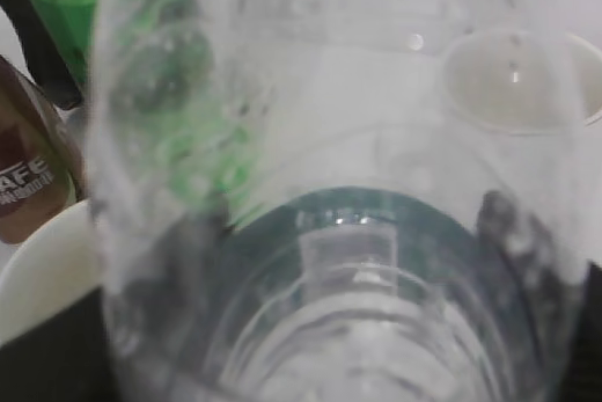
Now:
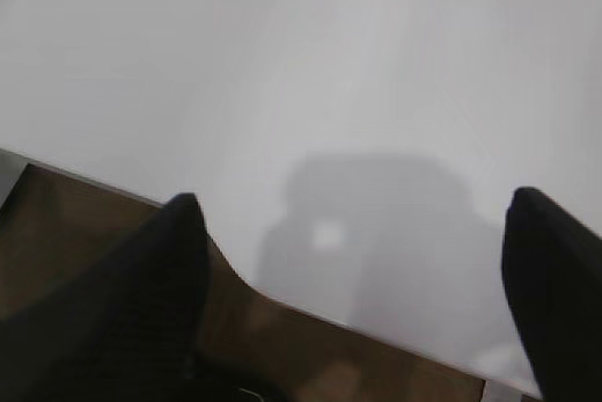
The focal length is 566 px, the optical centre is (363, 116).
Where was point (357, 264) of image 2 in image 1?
out of view
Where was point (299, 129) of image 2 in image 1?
out of view
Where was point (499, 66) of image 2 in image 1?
out of view
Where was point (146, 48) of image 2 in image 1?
out of view
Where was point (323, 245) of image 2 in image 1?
out of view
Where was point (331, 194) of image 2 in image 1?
out of view
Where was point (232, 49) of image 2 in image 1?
out of view
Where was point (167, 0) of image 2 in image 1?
out of view
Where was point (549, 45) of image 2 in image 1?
out of view
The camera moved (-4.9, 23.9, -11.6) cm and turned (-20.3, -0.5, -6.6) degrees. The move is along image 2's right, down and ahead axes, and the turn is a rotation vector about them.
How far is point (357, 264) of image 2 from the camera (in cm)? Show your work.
Same point in image 1: out of view, so can't triangulate
Depth by eye ≈ 26.0 cm
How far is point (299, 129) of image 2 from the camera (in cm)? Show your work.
Same point in image 1: out of view, so can't triangulate
Depth by eye ≈ 28.7 cm
